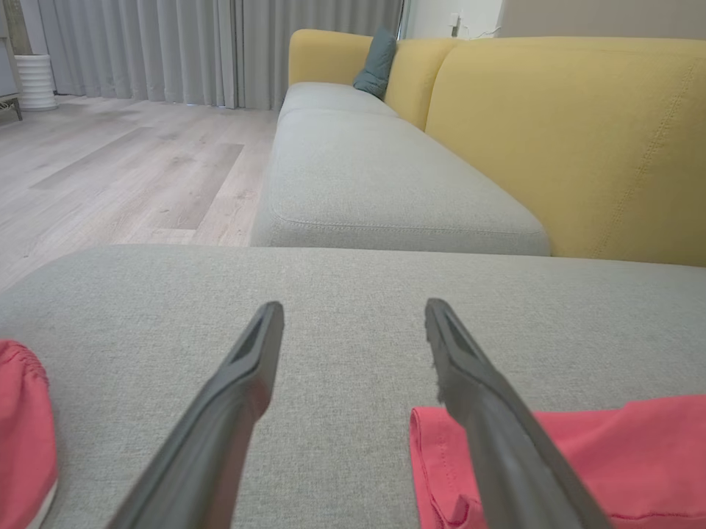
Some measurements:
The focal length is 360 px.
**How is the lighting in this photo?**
The scene is evenly and fairly brightly lit, with soft shadows.

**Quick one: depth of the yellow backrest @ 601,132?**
0.638 meters

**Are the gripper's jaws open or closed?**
The gripper's jaws are open.

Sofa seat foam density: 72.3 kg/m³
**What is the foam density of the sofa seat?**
The sofa seat's foam density is 72.3 kg/m³.

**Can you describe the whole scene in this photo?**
Two gripper fingers reach over a grey sofa seat with reddish-pink fabric lying on it at the left and right. The sofa has a yellow backrest and continues into the background, where a blue-green cushion rests against it. Beyond are a pale wood-look floor and long grey curtains.

